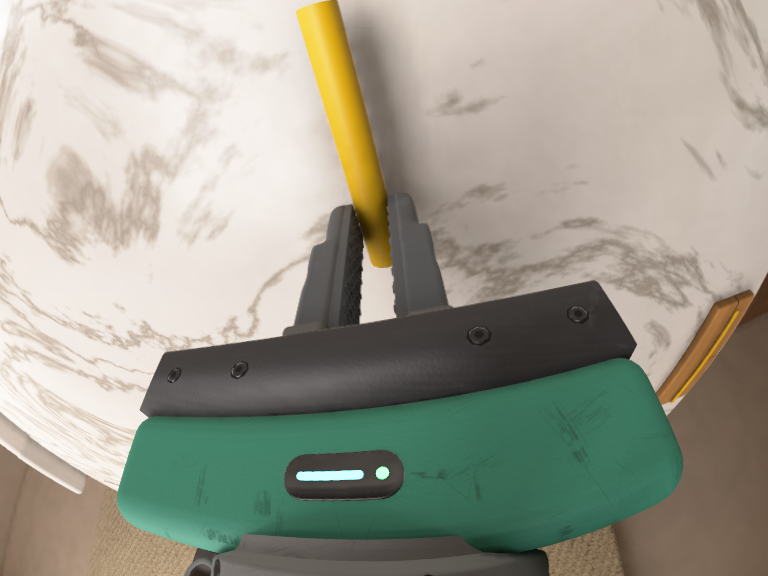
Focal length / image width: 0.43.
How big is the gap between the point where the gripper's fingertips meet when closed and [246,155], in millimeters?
78

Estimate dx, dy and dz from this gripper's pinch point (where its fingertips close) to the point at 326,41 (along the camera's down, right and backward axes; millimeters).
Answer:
(-54, -16, 56)

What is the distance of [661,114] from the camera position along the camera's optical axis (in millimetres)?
133

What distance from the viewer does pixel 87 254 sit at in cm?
18.6

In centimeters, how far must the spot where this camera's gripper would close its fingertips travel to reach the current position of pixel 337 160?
4.0

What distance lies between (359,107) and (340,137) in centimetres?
1.4

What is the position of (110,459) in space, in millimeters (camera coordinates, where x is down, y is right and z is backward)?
(460, -733, -592)

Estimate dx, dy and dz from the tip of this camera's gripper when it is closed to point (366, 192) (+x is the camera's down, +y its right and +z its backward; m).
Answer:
(-0.008, -0.003, 0.015)

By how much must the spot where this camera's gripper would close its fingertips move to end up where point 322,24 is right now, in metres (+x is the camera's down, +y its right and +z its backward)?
(-0.059, -0.017, 0.061)

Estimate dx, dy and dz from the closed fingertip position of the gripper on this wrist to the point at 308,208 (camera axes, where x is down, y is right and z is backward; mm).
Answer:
(-12, -38, -29)

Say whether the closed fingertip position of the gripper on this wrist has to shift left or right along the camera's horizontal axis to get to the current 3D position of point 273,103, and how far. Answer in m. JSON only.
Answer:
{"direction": "left", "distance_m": 0.049}

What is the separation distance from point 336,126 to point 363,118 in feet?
0.035

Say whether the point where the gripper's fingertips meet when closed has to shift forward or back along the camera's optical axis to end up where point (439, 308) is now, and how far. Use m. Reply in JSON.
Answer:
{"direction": "back", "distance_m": 0.066}

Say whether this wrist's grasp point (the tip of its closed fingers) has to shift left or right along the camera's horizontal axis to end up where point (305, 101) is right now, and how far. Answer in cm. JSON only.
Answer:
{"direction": "left", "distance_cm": 3.3}

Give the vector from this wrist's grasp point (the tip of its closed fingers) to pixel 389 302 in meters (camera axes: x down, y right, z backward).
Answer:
(0.042, 0.008, -0.078)

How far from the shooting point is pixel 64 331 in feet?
0.810

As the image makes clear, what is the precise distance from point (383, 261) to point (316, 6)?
0.376 ft

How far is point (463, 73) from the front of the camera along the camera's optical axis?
131 mm

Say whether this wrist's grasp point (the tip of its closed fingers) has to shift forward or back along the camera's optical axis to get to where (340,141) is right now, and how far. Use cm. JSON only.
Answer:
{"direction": "back", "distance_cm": 2.9}

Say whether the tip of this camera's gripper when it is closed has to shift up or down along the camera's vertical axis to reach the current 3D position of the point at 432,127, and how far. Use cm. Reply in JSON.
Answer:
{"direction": "up", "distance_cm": 4.7}
